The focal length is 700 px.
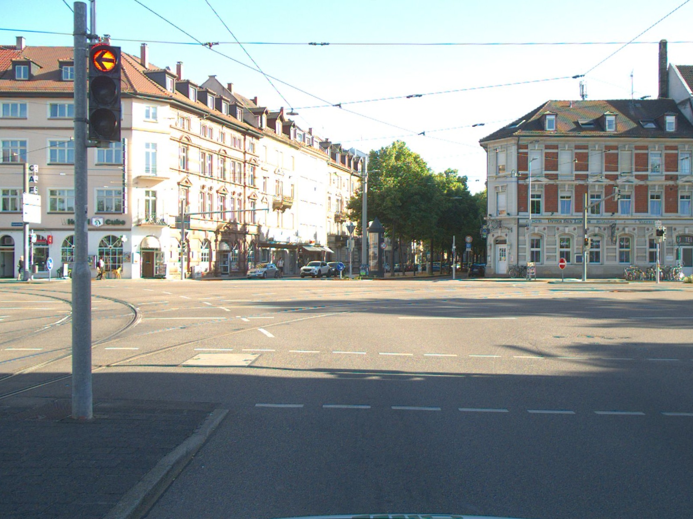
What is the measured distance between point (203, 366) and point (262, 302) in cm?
1212

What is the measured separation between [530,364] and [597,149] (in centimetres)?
5189

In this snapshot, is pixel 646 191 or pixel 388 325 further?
pixel 646 191

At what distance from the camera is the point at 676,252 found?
57.3 metres

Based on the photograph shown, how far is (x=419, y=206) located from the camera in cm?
6866

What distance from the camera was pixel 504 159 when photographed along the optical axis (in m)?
58.4

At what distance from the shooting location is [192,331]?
43.5ft

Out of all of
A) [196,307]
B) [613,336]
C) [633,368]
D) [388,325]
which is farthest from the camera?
[196,307]

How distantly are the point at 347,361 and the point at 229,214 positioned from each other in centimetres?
6209

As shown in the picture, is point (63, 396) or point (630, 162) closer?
point (63, 396)

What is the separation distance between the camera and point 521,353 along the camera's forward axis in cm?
1111

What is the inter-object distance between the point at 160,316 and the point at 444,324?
676cm

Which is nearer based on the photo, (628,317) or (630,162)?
(628,317)

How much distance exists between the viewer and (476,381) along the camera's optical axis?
27.9ft

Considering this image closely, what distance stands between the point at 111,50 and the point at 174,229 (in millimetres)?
55672

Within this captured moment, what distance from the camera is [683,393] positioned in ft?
26.2

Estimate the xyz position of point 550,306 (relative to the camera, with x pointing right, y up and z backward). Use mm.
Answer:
(6020, -1328, -20458)

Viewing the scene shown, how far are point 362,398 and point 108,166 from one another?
54.6 m

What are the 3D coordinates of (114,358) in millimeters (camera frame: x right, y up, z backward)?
(-3215, -1304, -9816)

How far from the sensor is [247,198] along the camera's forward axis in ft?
243

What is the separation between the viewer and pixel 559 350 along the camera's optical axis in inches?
453

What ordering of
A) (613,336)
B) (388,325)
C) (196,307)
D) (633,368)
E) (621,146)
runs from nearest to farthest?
(633,368), (613,336), (388,325), (196,307), (621,146)

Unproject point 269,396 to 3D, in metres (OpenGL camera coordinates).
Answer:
(-0.82, -1.39, -7.43)
